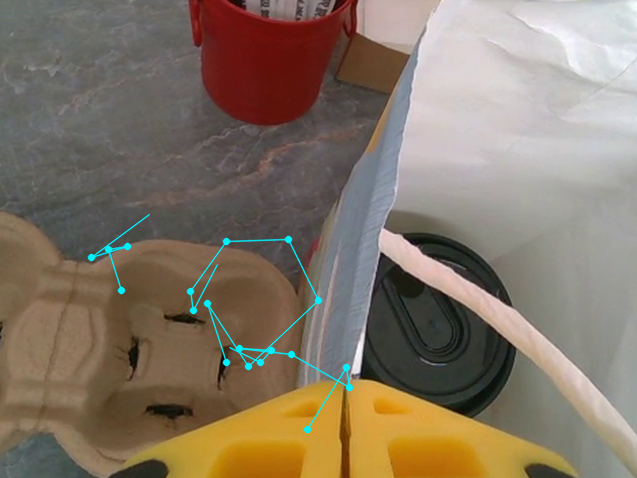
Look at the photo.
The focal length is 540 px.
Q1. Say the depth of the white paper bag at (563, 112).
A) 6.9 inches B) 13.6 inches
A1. A) 6.9 inches

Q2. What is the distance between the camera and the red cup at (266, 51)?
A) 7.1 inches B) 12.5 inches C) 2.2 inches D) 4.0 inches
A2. B) 12.5 inches

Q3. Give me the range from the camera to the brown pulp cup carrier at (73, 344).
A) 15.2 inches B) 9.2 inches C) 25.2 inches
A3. B) 9.2 inches

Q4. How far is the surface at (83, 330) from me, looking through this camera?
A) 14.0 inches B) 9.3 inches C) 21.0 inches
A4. B) 9.3 inches

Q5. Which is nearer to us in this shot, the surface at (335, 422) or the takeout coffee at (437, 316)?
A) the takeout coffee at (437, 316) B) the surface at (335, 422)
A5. B) the surface at (335, 422)

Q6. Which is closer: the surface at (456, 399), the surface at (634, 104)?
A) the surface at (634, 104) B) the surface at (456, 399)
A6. A) the surface at (634, 104)

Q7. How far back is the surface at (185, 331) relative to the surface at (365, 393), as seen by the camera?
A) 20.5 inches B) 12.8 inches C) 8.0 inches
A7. C) 8.0 inches

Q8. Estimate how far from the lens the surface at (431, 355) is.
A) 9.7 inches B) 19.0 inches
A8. A) 9.7 inches

